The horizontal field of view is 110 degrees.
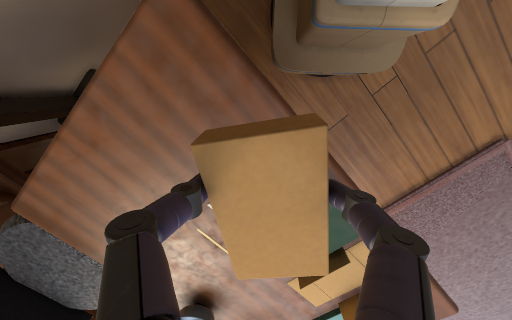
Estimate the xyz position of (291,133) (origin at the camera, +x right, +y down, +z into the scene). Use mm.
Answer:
(19, -14, 99)

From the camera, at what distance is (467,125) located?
38.82 inches

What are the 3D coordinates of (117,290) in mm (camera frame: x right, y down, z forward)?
(-40, 38, 53)

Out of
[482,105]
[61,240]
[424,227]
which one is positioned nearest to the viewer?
[61,240]

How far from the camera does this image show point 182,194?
104 mm

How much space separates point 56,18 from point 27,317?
33.24 inches

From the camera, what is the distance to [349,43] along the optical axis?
63.5 cm

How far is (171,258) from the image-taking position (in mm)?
427

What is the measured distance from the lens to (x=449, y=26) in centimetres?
82.6

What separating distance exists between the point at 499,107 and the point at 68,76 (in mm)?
2048

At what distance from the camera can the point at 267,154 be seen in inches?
4.16

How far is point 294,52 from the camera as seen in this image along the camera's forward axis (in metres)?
0.714

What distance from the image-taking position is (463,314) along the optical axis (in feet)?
5.043

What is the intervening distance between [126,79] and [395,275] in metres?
0.371

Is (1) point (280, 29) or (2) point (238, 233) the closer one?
(2) point (238, 233)

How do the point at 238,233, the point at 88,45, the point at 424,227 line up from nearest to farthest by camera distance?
the point at 238,233, the point at 88,45, the point at 424,227

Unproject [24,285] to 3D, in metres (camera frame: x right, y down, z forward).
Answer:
(-0.634, 0.344, 0.499)

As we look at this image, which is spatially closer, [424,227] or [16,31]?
[16,31]

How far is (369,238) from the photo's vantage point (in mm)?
86

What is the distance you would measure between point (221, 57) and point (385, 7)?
439 mm

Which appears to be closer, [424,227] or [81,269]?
[81,269]

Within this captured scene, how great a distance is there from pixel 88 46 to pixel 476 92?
5.875 feet

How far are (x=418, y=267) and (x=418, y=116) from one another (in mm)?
1253
